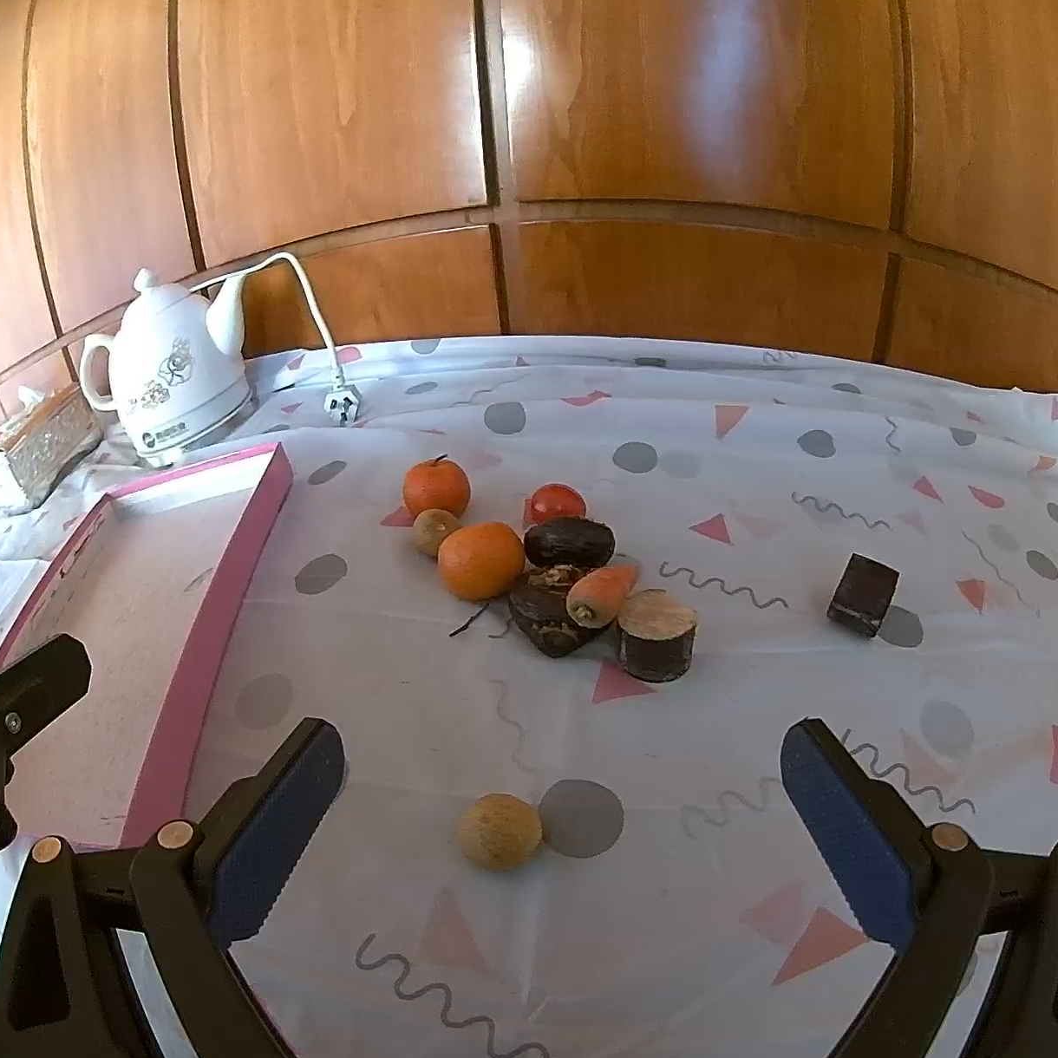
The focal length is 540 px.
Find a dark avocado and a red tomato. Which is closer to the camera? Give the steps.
Dark avocado: at (569, 544), depth ≈ 24.4 cm
Red tomato: at (558, 502), depth ≈ 28.4 cm
Comparison: 24.4 < 28.4
Closer: dark avocado
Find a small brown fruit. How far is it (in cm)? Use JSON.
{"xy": [434, 531], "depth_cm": 26.7}
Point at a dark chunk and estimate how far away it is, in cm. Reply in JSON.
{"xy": [864, 593], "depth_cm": 21.2}
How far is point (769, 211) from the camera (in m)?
0.378
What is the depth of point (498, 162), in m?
0.385
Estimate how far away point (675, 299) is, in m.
0.449
